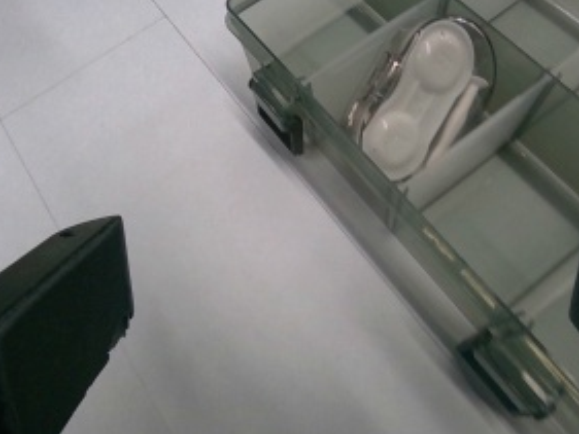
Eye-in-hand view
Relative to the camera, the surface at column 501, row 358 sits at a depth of 0.12 m.
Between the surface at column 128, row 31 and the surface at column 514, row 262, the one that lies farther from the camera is the surface at column 128, row 31.
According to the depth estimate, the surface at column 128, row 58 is 0.21 m from the camera.
